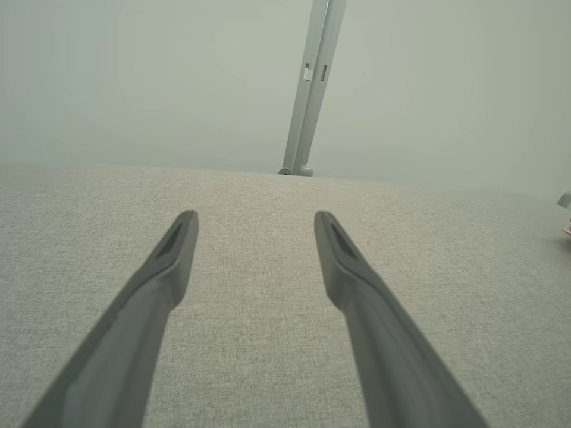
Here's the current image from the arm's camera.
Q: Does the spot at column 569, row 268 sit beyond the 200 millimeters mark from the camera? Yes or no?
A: Yes.
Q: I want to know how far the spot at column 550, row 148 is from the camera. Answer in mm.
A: Roughly 974 millimeters from the viewpoint.
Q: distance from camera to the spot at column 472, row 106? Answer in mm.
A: Looks like 829 millimeters.
